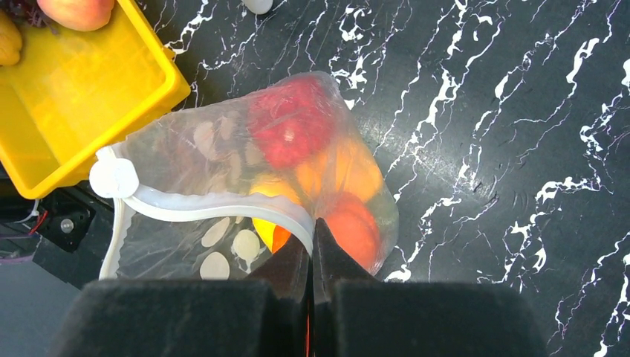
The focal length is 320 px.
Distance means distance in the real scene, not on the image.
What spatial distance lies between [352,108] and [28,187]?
0.409m

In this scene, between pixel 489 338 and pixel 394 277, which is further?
pixel 394 277

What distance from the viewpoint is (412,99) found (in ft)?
1.216

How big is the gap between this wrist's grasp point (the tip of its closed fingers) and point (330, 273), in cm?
6.5

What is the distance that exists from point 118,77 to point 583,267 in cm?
60.6

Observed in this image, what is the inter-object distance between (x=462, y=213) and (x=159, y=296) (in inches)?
14.92

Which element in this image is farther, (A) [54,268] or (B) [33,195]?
(A) [54,268]

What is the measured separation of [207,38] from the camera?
16.09 inches

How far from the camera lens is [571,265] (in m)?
0.347

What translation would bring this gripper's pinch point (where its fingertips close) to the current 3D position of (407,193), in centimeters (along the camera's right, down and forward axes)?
(10.9, -0.5, 22.5)

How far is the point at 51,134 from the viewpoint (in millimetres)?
445

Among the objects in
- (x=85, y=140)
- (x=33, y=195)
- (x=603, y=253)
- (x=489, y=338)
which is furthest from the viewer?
(x=85, y=140)

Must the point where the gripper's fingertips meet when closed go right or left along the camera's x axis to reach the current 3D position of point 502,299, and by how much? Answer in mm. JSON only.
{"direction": "right", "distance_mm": 22}

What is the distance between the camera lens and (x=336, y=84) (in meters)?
0.383

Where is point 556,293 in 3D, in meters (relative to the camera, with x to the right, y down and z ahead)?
(0.265, 0.123, 0.350)

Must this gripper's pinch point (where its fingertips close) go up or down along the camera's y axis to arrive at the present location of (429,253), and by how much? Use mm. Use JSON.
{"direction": "down", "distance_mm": 64}

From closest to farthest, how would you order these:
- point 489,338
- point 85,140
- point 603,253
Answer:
point 489,338 < point 603,253 < point 85,140

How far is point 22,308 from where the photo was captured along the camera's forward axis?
0.461 metres

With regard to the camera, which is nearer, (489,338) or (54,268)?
(489,338)

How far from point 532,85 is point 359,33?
20.0 cm

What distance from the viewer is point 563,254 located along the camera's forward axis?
13.71 inches

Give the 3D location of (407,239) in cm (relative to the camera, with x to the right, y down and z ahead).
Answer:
(10.7, 6.8, 37.5)

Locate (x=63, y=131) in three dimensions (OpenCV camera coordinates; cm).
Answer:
(-35.0, -7.0, 44.2)

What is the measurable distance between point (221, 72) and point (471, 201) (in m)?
0.339

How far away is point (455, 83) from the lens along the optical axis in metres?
0.363

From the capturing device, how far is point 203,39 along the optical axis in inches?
16.13

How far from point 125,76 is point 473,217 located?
0.472 metres
